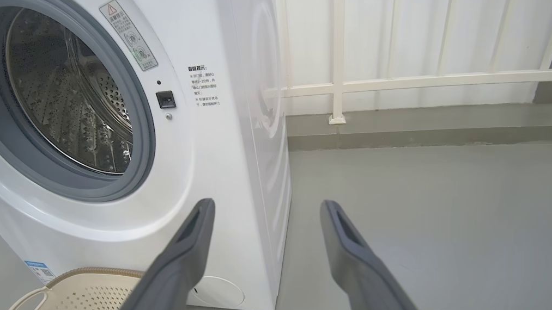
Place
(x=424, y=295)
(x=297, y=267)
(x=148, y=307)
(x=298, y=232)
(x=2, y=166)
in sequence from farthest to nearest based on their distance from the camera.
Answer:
1. (x=298, y=232)
2. (x=297, y=267)
3. (x=424, y=295)
4. (x=2, y=166)
5. (x=148, y=307)

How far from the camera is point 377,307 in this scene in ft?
0.21

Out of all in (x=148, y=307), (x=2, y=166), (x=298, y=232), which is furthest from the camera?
(x=298, y=232)

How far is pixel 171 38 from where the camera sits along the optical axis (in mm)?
285

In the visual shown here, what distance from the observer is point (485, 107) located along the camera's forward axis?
3.759 ft

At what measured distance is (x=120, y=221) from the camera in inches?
18.38

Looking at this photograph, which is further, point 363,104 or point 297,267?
point 363,104

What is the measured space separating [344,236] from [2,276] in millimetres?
1035

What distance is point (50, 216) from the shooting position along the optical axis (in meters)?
0.48

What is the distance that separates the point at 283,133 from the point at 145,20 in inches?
16.45

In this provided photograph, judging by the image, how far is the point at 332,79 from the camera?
3.572 feet

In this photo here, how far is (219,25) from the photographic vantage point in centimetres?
27.5

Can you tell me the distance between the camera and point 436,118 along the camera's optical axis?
43.53 inches

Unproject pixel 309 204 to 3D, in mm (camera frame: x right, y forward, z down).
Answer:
(107, 829, 155)

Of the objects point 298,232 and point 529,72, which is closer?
point 298,232

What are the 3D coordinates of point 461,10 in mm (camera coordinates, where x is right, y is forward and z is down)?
(642, 950, -501)

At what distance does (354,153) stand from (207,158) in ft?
2.70

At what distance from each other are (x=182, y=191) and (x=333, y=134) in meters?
0.78

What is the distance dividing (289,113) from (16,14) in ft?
3.11

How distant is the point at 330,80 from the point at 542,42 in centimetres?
74.6

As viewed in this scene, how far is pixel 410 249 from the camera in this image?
64.6 cm

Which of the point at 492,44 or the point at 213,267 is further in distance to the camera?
the point at 492,44

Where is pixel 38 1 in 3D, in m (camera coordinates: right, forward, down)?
(-0.280, 0.292, -0.183)
